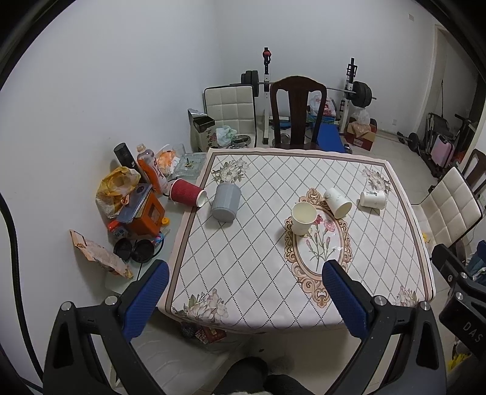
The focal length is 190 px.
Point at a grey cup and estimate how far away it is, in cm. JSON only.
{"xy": [225, 203], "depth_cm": 55.3}
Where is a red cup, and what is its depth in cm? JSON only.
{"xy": [184, 192], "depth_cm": 60.8}
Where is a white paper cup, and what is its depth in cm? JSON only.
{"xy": [340, 204], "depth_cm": 52.5}
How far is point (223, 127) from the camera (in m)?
1.372
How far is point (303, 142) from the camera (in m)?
1.362
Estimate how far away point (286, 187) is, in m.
0.672
